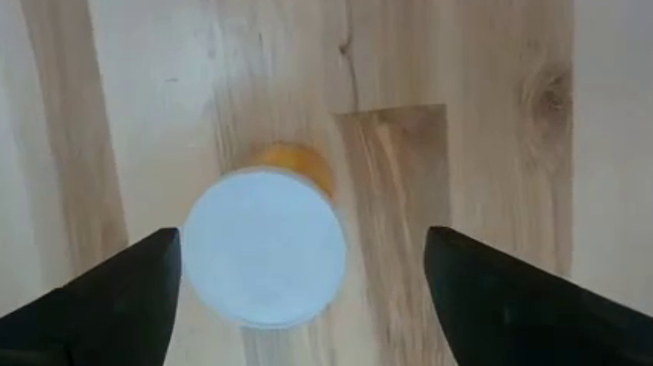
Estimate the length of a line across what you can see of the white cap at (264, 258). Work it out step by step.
Physical size: about 4.4 cm
Edges: (254, 169), (273, 327)
Size in the image = sqrt((273 - 254)^2 + (327 - 169)^2) = 159 px
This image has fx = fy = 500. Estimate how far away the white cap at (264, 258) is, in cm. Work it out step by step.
Distance = focal length * physical size / size in the image = 500 * 4.4 / 159 = 13.8 cm
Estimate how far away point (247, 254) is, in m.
0.133
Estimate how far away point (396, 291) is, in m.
0.200
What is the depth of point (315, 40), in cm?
18.3
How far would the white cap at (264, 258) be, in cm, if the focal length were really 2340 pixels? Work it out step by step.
Distance = focal length * physical size / size in the image = 2340 * 4.4 / 159 = 64.8 cm
